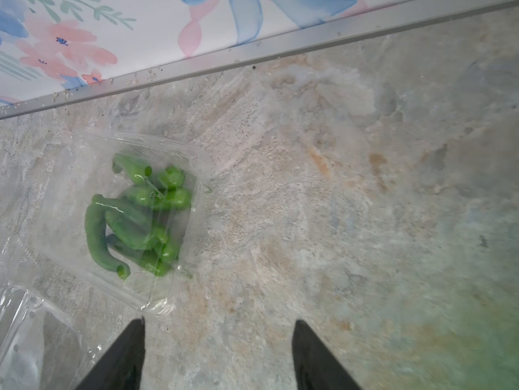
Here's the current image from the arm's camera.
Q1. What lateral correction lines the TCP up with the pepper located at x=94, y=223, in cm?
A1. Left: 13.6 cm

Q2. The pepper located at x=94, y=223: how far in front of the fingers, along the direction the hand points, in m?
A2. 0.148 m

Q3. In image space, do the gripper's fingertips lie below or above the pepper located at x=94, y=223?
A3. Below

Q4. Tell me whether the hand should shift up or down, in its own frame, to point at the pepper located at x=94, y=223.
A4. Down

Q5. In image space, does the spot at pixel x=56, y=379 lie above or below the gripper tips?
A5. Below

